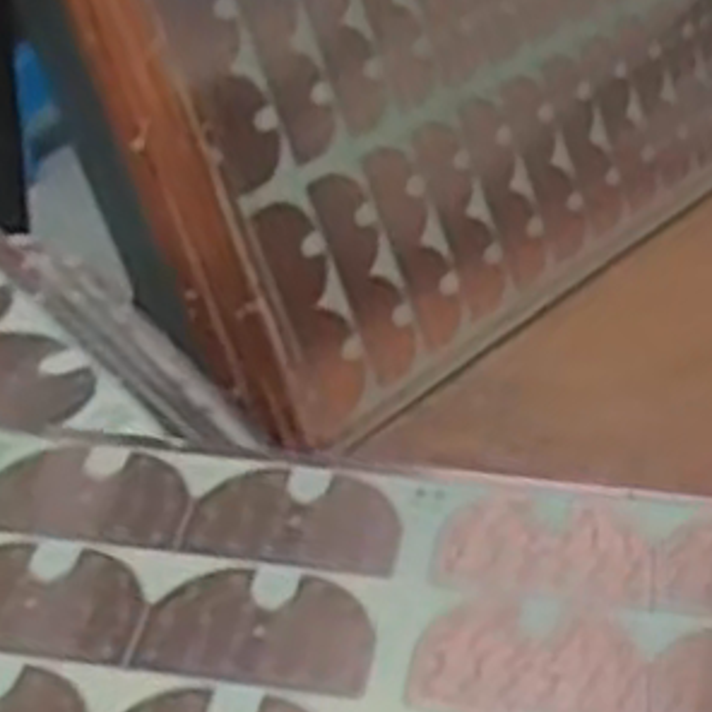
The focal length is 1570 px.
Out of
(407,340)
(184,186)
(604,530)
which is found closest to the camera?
(604,530)

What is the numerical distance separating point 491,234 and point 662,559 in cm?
48.9

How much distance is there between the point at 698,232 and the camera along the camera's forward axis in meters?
0.998

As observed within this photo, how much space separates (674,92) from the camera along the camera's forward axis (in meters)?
1.028

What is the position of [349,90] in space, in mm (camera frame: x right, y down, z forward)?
(-3, -141, 828)

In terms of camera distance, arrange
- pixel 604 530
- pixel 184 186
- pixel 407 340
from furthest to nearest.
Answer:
pixel 407 340, pixel 184 186, pixel 604 530

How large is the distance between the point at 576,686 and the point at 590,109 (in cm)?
63.3

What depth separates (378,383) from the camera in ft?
2.704

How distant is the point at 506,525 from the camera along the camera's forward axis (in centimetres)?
43.4

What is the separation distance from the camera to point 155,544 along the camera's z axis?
0.427 m

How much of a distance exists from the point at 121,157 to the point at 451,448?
0.228 m

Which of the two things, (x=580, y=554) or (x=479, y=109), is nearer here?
(x=580, y=554)

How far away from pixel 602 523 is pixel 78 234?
1.424 ft

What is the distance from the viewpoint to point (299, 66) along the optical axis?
0.799 metres

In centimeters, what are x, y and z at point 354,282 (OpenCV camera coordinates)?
(0.0, -3.8, 82.2)

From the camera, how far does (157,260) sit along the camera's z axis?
0.774 metres

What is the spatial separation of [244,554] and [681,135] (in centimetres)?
68.0

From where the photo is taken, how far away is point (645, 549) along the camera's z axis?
42.5 centimetres

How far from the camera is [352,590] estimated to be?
41.3cm

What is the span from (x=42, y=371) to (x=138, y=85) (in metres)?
0.279

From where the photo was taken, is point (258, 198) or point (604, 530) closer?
point (604, 530)

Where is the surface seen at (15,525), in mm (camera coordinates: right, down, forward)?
(-91, 45, 433)
